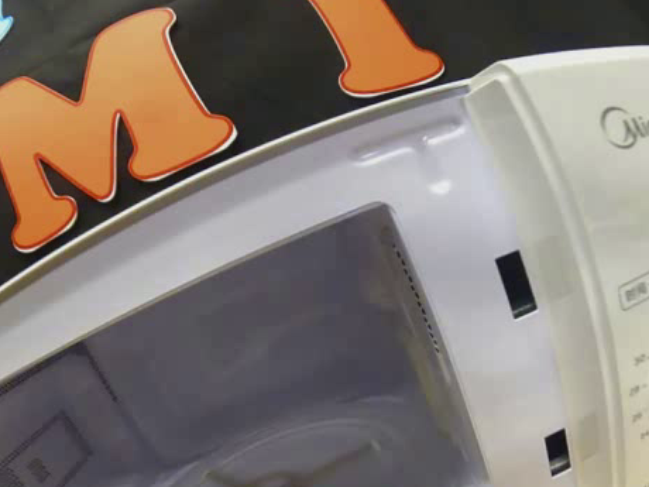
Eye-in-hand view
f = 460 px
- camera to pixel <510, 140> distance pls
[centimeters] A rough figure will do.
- ~12 centimeters
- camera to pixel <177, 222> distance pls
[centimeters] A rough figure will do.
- ~13 centimeters
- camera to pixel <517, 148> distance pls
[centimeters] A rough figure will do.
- ~12 centimeters
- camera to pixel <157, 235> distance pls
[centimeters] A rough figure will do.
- ~13 centimeters
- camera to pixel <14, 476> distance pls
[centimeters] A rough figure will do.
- ~21 centimeters
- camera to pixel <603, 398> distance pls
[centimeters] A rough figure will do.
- ~11 centimeters
